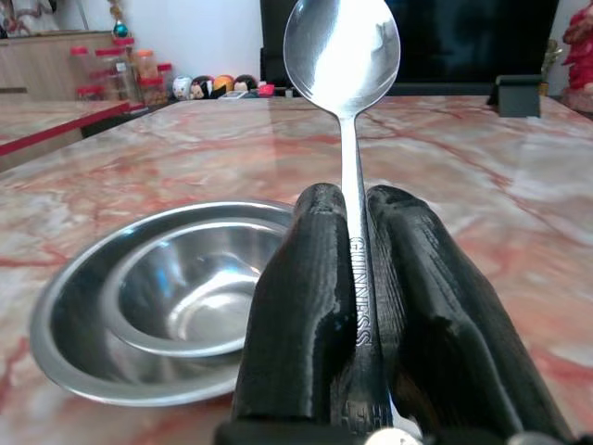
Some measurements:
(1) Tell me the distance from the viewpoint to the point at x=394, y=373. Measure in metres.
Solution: ~0.064 metres
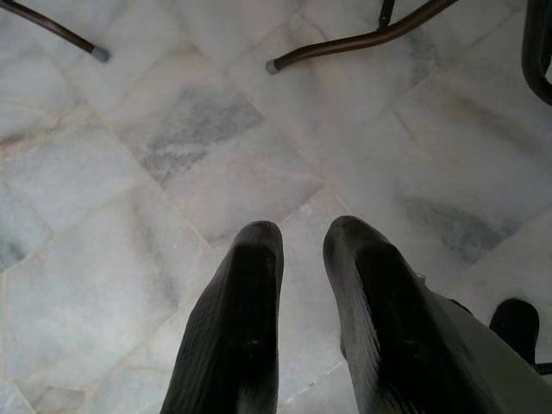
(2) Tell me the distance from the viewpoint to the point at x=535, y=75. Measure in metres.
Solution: ~0.464 metres
